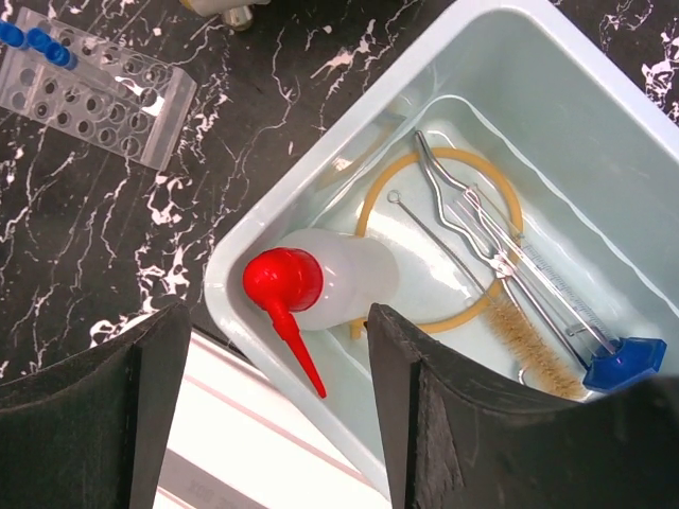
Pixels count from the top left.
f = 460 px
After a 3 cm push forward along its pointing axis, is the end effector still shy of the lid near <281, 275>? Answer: Yes.
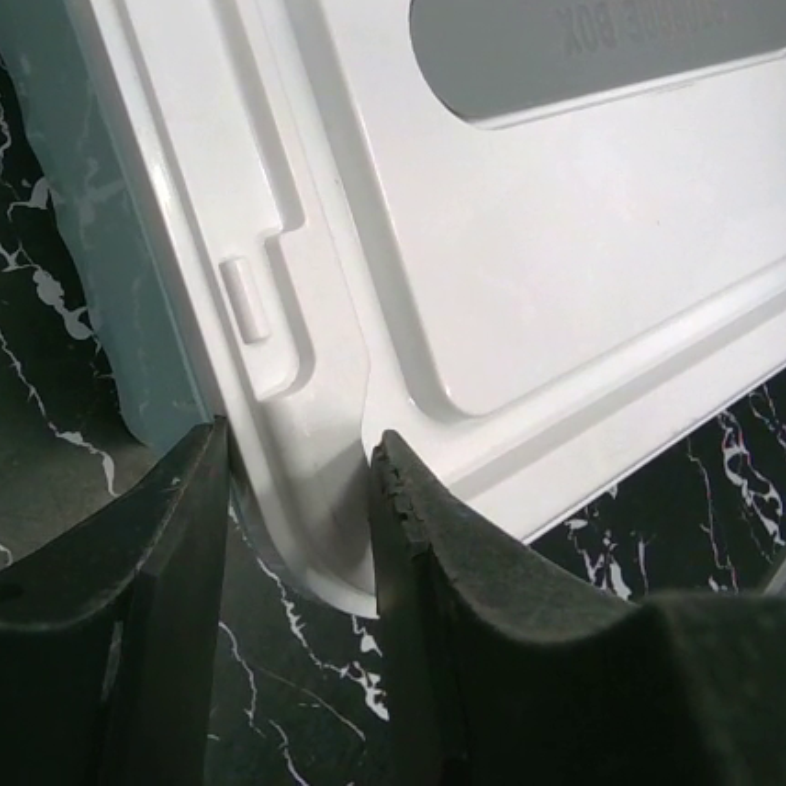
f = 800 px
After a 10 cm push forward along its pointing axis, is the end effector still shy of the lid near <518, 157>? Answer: No.
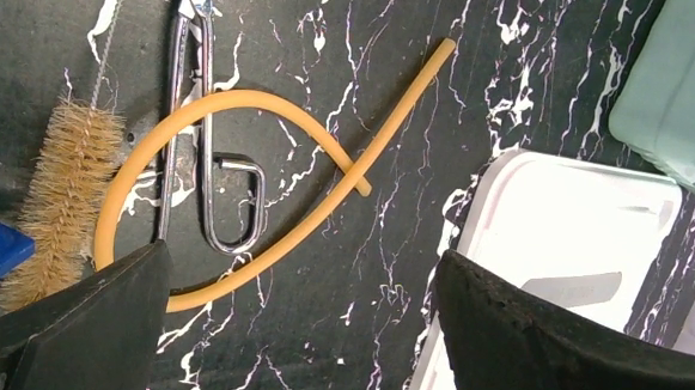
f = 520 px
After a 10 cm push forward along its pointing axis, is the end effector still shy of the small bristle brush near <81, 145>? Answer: No.
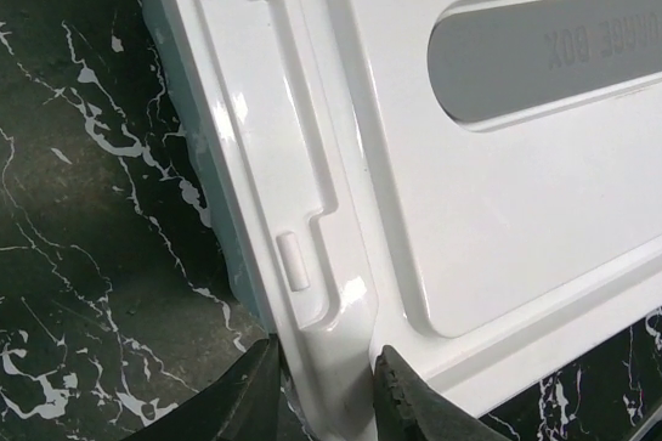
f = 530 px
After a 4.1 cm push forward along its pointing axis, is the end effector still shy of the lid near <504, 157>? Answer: Yes.
